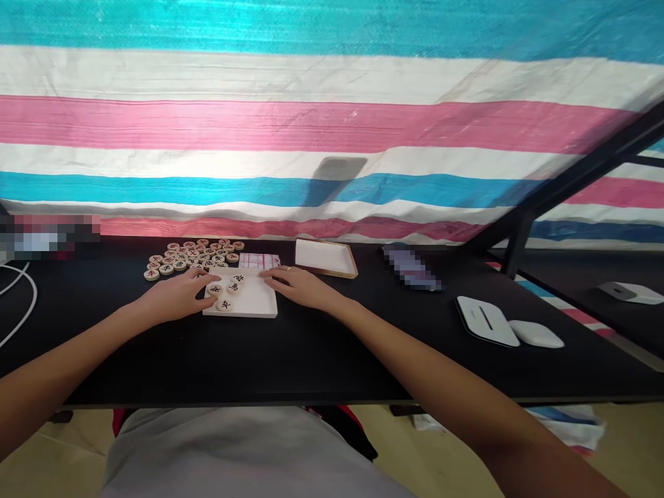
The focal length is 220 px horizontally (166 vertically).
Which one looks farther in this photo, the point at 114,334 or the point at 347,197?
the point at 347,197

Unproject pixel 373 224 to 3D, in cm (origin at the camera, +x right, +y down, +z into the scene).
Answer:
(8.6, -7.6, 61.6)

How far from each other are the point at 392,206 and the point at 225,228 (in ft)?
1.181

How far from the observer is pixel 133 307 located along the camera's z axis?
0.197 metres

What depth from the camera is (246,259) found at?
1.452ft

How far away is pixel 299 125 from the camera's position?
1.028 feet

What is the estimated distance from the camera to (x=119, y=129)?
8.33 inches

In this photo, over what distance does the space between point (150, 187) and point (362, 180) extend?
39.3 centimetres

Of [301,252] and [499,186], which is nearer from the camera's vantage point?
[301,252]

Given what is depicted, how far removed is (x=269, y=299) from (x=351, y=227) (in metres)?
0.332

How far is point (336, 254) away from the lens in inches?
22.41

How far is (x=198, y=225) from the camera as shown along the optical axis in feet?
1.432

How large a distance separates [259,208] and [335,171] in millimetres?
152

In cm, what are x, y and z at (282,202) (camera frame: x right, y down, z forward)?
(-8.9, -11.8, 42.9)

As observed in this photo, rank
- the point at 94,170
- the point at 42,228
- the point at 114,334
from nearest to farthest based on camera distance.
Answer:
the point at 114,334 < the point at 94,170 < the point at 42,228

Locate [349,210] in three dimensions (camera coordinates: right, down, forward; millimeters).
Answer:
(31, -107, 529)

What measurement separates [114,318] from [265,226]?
0.373 meters

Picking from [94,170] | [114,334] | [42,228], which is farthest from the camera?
[42,228]

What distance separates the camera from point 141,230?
1.248ft

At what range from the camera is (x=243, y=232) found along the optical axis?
48.9 centimetres

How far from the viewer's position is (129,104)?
20.1cm

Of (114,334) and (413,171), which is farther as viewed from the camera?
(413,171)

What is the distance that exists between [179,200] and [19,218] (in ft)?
1.572
